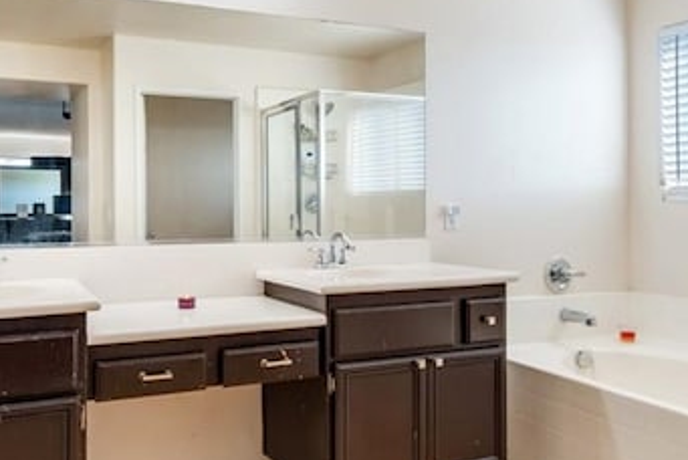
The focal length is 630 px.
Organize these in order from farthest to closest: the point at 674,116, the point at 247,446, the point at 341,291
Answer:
the point at 674,116, the point at 247,446, the point at 341,291

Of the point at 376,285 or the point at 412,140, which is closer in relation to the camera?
the point at 376,285

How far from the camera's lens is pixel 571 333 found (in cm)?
335

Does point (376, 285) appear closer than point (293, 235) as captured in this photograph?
Yes

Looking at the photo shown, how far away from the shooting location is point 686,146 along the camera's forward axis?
10.9 feet

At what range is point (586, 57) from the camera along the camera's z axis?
136 inches

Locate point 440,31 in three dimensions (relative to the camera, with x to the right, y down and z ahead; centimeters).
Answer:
(43, -92, 298)

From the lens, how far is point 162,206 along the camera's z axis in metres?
2.37

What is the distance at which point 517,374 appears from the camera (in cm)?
289

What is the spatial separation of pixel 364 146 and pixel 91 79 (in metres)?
1.20

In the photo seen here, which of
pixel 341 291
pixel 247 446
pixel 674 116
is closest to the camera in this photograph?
pixel 341 291

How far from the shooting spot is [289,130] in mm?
2646

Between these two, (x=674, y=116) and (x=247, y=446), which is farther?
(x=674, y=116)

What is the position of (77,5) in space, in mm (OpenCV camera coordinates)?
(-979, -828, 2180)

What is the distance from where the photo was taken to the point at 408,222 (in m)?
2.93

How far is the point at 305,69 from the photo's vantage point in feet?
8.75

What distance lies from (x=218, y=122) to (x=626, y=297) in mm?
2368

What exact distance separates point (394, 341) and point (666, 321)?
5.95ft

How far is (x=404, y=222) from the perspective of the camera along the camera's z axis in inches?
115

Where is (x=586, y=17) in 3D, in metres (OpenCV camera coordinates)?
(1.22, -1.10, 3.43)

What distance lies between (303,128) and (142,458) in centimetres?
147

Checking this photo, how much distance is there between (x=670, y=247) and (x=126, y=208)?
268 centimetres

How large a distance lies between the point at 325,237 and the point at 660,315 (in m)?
1.84
